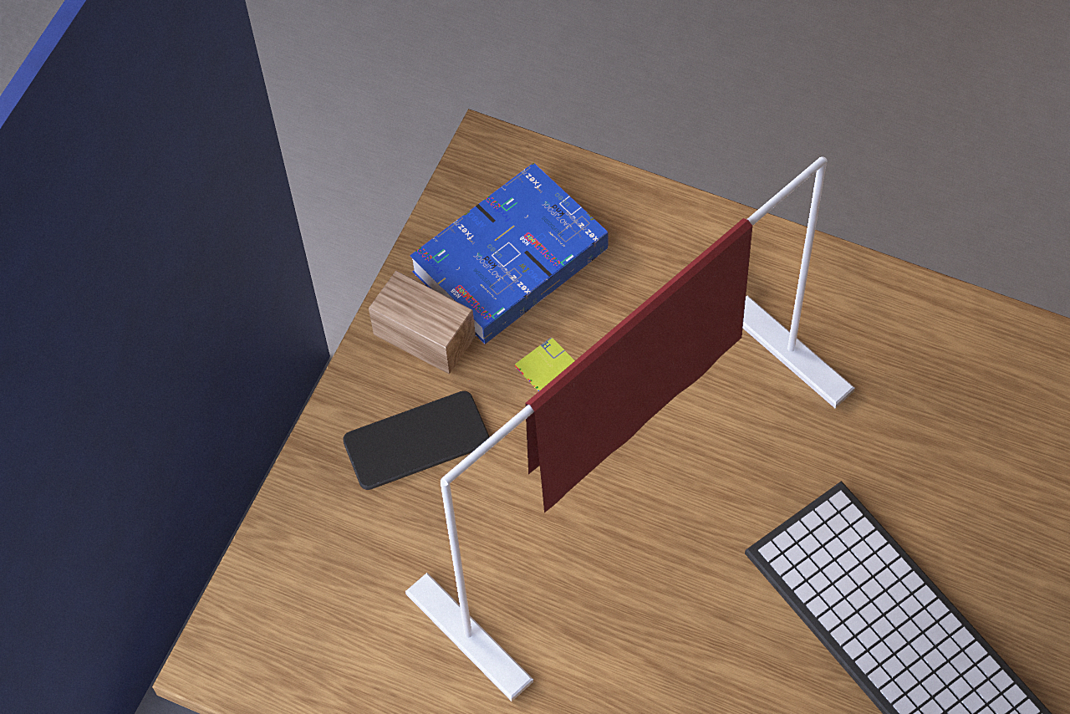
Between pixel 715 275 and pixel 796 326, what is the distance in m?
0.32

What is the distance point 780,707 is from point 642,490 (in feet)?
0.90

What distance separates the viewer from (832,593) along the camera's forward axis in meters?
2.13

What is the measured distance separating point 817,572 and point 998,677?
0.680ft

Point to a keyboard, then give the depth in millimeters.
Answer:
(884, 614), 2116 millimeters

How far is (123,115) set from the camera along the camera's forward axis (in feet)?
7.46

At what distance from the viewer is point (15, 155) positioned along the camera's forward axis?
2.08 meters

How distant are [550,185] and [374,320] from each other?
0.26 meters

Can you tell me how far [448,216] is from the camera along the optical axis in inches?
93.47

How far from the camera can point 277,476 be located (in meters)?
2.22

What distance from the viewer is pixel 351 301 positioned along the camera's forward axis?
329.5 cm

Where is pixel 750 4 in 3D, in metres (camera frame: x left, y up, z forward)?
(-0.366, 0.600, 3.552)

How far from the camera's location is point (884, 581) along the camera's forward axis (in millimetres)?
2130

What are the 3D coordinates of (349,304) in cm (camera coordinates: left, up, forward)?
(29.2, 8.2, 329.3)

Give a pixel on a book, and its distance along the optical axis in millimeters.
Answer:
(511, 251), 2309 millimeters

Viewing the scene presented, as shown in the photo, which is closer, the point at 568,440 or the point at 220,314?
the point at 568,440

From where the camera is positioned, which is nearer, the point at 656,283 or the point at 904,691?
the point at 904,691

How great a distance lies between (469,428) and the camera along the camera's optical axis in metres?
2.24

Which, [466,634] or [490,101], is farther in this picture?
[490,101]
